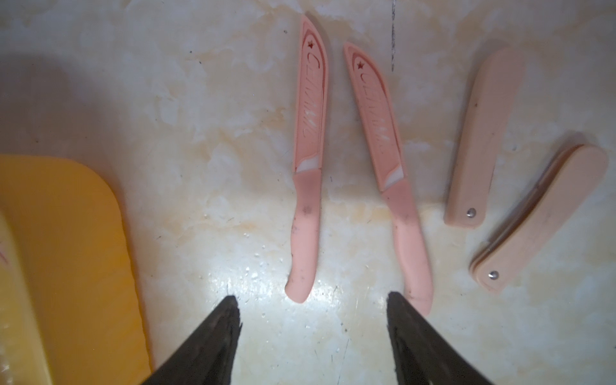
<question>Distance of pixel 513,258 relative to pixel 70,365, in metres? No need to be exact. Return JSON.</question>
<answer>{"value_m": 0.27}</answer>
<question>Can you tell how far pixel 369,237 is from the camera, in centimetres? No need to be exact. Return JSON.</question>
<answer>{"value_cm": 15}</answer>
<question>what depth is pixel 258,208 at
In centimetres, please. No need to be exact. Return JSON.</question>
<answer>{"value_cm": 16}</answer>
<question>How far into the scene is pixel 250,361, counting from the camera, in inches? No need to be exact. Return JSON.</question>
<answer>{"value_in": 7}</answer>
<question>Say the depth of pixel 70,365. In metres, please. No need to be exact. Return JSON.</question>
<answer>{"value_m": 0.12}</answer>
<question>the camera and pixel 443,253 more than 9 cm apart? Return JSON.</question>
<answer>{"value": true}</answer>
